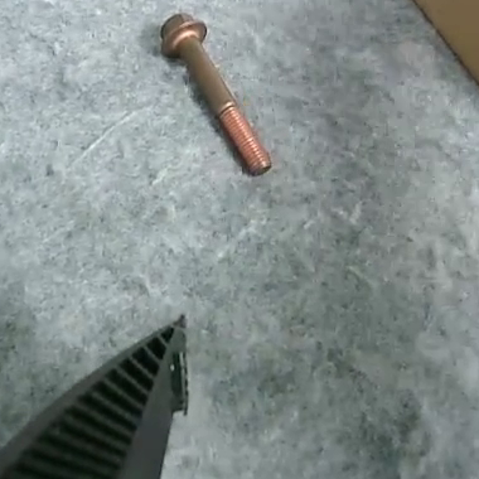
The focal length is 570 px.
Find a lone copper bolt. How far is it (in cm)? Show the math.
Pixel: (214, 92)
Edges: (172, 15), (250, 173)
Size in pixels = √((250 - 172)² + (173 - 15)²) = 176 px
Real size ≈ 7.6 cm
Distance from the camera = focal length · real size / size in pixels = 570 · 7.6 / 176 = 24.6 cm
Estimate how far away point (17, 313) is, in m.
0.177
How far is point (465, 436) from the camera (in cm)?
19.2
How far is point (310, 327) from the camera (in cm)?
20.0
